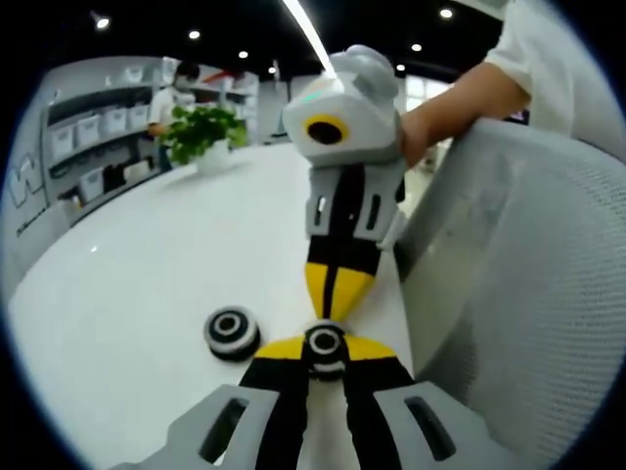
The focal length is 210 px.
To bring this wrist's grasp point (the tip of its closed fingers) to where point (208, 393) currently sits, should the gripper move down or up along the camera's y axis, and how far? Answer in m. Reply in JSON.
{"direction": "down", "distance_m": 0.046}

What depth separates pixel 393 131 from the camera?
4.59 inches

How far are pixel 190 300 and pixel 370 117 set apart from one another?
8.62 inches

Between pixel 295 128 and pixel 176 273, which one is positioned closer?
pixel 295 128

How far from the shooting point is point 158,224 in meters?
0.333

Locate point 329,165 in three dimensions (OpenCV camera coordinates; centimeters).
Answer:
(0.8, -6.2, 16.6)

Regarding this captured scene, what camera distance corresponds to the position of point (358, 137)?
120mm

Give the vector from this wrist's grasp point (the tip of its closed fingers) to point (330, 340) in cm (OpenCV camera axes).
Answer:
(0.3, 0.6, 0.8)

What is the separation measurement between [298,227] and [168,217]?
0.995 feet

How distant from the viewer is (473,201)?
0.166 m

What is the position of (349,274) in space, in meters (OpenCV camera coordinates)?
(0.020, 0.023, 0.138)

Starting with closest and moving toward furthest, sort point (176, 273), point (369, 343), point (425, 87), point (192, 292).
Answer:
1. point (369, 343)
2. point (192, 292)
3. point (176, 273)
4. point (425, 87)

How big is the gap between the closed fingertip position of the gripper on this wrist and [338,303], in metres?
0.031

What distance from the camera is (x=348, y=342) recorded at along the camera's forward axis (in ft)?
0.338

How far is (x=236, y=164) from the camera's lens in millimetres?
867

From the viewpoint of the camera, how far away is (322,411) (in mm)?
96

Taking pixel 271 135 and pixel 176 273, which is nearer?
pixel 176 273

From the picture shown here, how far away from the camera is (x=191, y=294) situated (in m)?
0.180

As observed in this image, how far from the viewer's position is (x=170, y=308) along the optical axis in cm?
16.0

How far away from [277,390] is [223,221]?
31.7 centimetres

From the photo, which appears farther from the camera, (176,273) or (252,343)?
(176,273)

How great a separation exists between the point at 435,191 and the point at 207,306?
277 mm

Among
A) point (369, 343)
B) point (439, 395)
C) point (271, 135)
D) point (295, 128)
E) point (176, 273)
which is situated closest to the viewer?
point (439, 395)

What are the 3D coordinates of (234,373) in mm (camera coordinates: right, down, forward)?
(-60, 94, 116)

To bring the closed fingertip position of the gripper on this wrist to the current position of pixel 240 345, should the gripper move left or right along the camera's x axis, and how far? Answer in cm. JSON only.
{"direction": "left", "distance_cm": 5.7}

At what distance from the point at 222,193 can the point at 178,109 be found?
18.49 inches

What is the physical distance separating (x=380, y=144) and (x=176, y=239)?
0.319 meters
